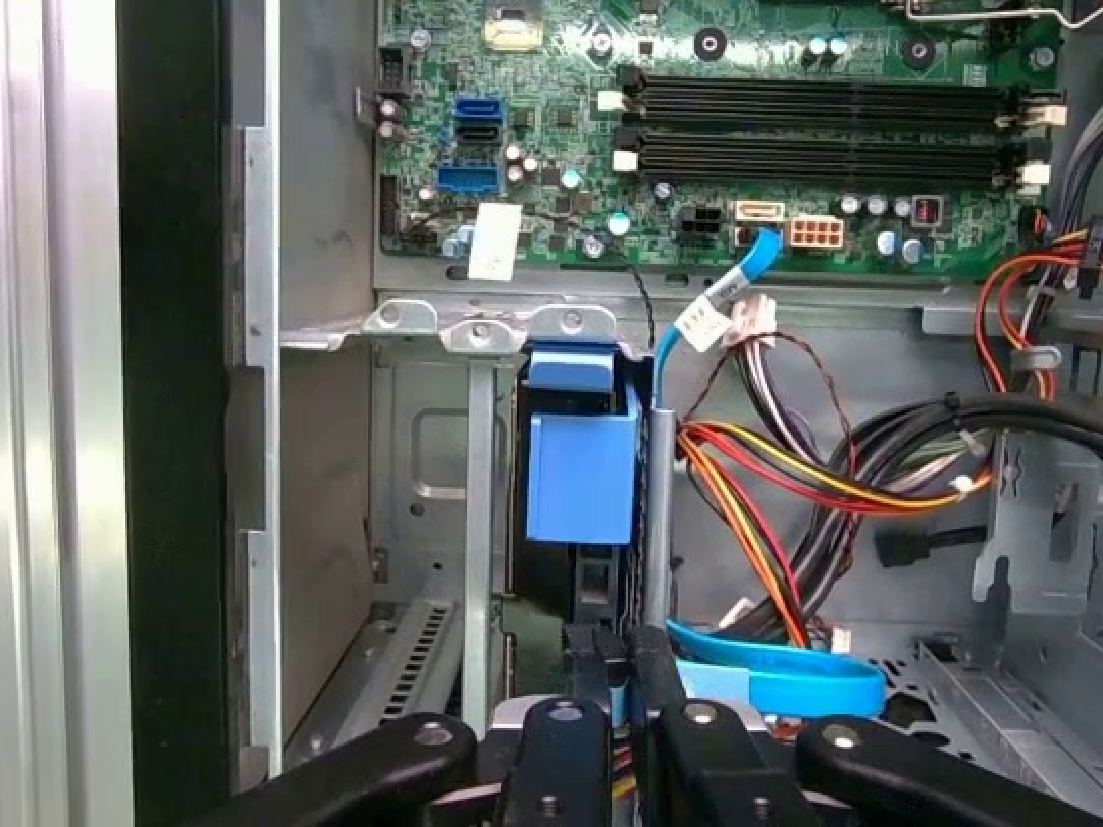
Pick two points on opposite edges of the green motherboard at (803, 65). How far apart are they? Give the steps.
Physical size: about 24.0 cm
Endpoints: (380, 53), (1052, 73)
Apparent size = sqrt((1052 - 380)^2 + (73 - 53)^2) = 672 px
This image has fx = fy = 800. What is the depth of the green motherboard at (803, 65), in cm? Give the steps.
Depth = focal length * physical size / apparent size = 800 * 24.0 / 672 = 28.6 cm
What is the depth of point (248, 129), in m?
0.145
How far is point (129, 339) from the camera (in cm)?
14.3
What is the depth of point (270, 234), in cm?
14.8
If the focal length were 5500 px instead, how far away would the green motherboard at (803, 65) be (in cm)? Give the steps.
Depth = focal length * physical size / apparent size = 5500 * 24.0 / 672 = 196.4 cm
